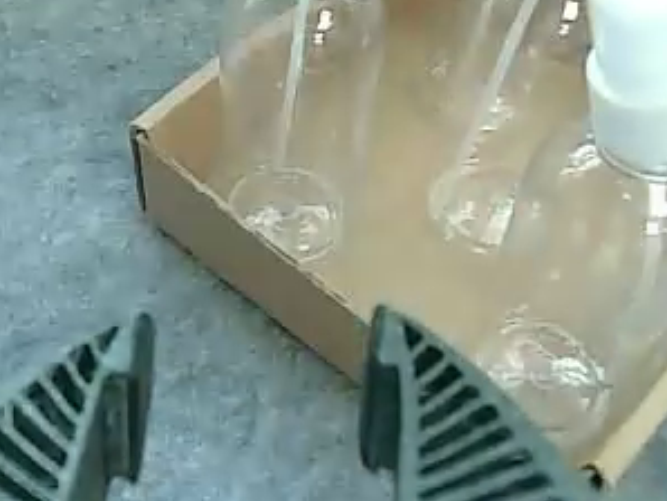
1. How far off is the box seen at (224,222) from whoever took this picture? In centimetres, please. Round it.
About 27 centimeters.
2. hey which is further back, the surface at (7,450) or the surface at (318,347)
The surface at (318,347).
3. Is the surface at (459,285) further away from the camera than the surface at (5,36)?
No.
